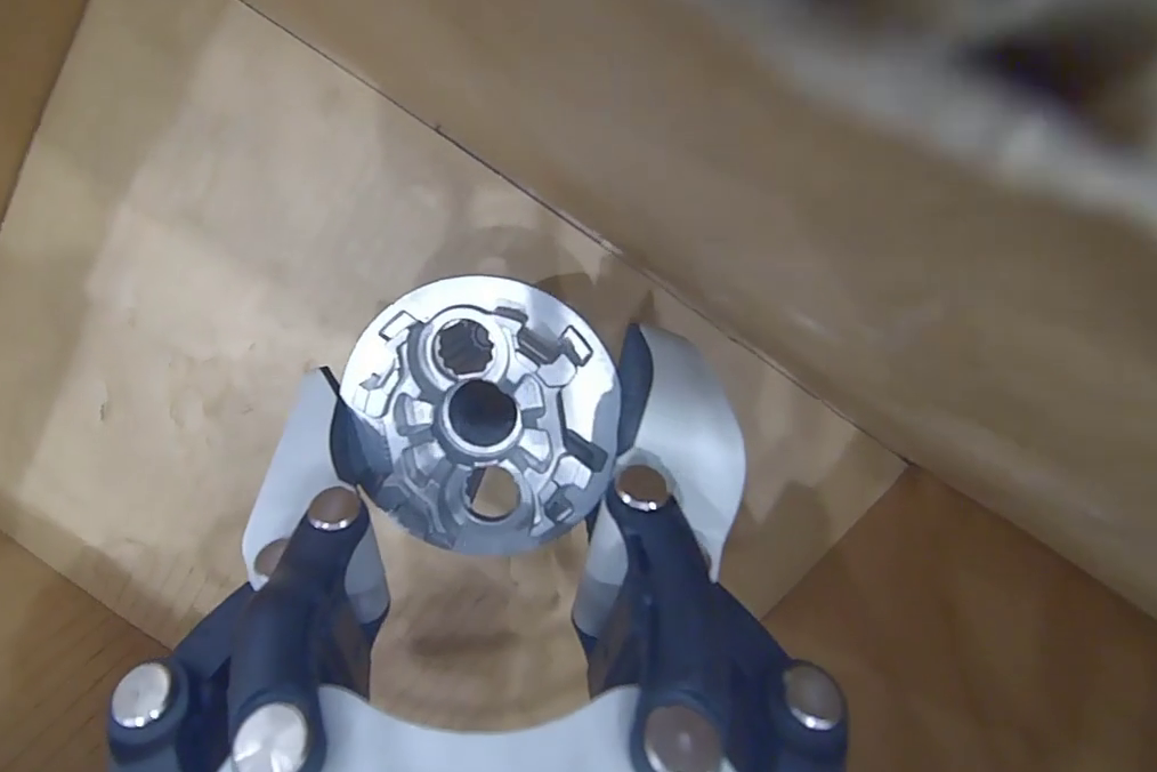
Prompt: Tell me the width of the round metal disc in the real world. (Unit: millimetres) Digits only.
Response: 52

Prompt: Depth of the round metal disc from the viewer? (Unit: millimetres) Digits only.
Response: 109

